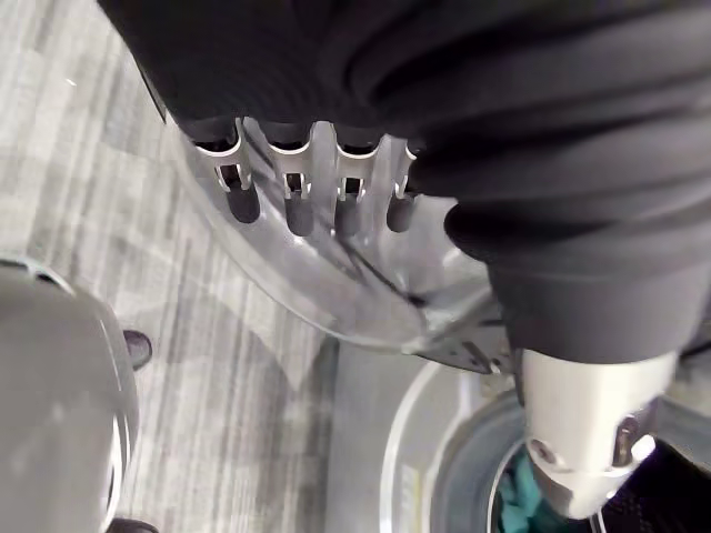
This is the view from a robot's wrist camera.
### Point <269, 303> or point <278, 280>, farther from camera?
Point <269, 303>.

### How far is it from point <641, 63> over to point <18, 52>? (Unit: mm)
Around 807 millimeters.

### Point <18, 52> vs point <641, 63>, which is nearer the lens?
Point <641, 63>.

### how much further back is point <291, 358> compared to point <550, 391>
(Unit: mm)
Around 538 millimeters.

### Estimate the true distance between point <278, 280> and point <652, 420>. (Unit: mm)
Around 186 millimeters.

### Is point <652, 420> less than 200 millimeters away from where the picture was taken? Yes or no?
Yes.

